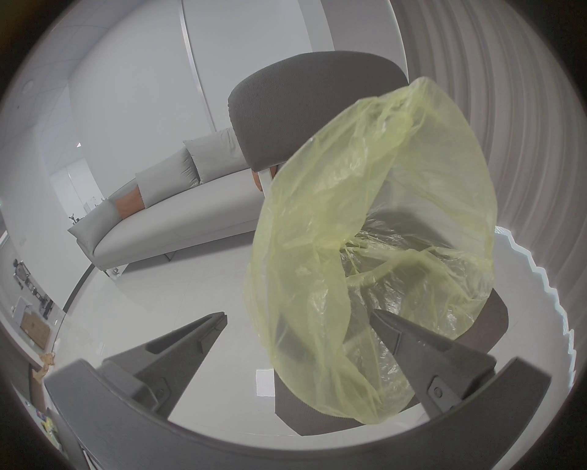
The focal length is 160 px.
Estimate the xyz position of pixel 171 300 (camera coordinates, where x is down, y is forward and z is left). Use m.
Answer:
(0.418, 0.825, 0.801)

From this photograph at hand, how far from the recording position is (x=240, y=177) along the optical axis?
1.00m

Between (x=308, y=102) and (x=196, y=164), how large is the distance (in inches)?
50.60

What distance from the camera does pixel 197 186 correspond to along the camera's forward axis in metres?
1.18

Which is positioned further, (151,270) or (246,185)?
(151,270)

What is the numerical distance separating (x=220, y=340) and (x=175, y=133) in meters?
1.80

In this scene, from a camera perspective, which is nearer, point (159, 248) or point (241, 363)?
point (241, 363)

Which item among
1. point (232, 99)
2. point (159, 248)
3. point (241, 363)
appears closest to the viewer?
point (232, 99)

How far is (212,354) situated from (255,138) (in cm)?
82.8

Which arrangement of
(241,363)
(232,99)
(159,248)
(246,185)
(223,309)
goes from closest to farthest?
1. (232,99)
2. (241,363)
3. (223,309)
4. (246,185)
5. (159,248)

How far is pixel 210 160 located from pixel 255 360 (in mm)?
1353

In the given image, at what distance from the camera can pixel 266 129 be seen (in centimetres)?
25.4

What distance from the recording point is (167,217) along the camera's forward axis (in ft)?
3.00

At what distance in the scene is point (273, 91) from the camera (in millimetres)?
219

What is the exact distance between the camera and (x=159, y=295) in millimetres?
875

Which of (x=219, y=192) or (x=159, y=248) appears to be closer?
(x=219, y=192)

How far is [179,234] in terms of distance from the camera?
939mm

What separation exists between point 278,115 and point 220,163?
1112 millimetres

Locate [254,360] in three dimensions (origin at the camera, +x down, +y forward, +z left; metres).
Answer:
(0.498, 0.528, 0.164)

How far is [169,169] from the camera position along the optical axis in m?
1.09

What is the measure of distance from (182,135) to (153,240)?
3.427ft

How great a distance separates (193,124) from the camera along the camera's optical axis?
1135 mm

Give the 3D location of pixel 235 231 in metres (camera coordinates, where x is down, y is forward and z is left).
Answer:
(-0.032, 0.983, 0.379)
